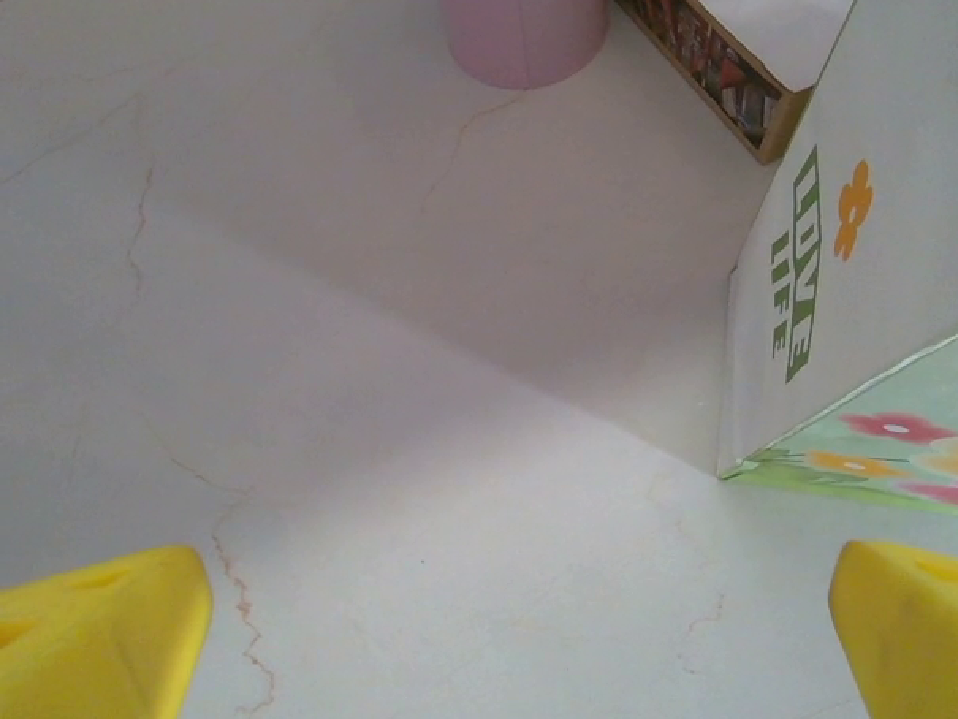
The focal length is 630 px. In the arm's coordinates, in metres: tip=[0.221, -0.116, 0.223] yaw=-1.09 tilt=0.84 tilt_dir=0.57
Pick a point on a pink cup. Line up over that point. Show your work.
Pink cup: at (526, 24)
Spot straight below the gripper: (566, 590)
Offset right in the picture ≈ -0.007 m
Offset up in the picture ≈ 0.292 m
Picture right, in the arm's axes = (cos(yaw), sin(yaw)) = (cos(-1.09), sin(-1.09)) = (0.462, -0.887)
Picture up, in the arm's axes = (-sin(yaw), cos(yaw)) = (0.887, 0.462)
Move = offset right × picture right + offset up × picture up = -0.007 × (0.462, -0.887) + 0.292 × (0.887, 0.462) = (0.256, 0.141) m
Target = tip + move = (0.221, -0.116) + (0.256, 0.141) = (0.477, 0.025) m
Length of the move = √(0.256² + 0.141²) = 0.292 m
Lined up before the move (within 0.02 m)? 0.292 ≥ 0.02, so no
